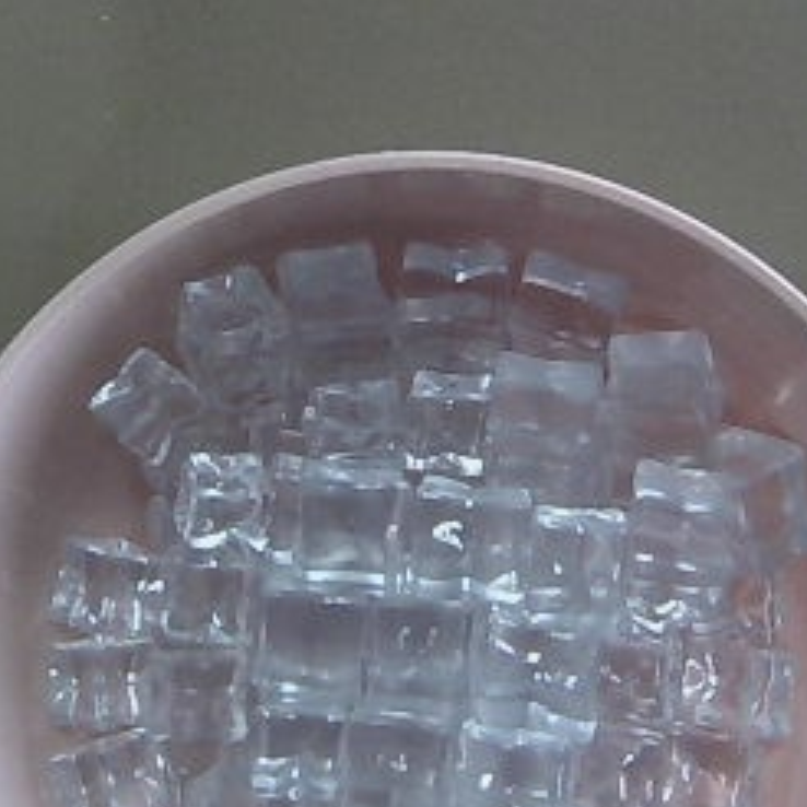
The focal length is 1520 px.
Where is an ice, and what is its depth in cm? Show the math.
Pixel: (106, 785)
Edges: (54, 805), (166, 767)
Span in pixels = √((166 - 54)² + (805 - 767)²) = 118 px
True span ≈ 2.5 cm
Depth = focal length × true span / span in pixels = 1520 × 2.5 / 118 = 32.2 cm
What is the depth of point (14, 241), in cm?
38.3
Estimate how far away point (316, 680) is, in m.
0.32
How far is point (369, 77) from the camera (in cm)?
37.7
